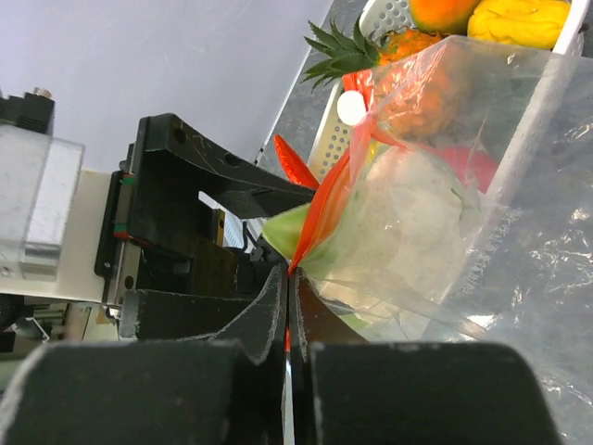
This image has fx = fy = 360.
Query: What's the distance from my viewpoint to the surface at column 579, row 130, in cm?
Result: 30.1
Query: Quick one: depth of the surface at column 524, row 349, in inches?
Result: 12.6
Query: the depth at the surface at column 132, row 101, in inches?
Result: 25.3
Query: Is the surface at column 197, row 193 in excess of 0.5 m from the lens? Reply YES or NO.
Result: NO
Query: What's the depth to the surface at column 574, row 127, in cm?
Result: 30.3
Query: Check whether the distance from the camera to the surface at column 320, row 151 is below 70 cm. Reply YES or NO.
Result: YES
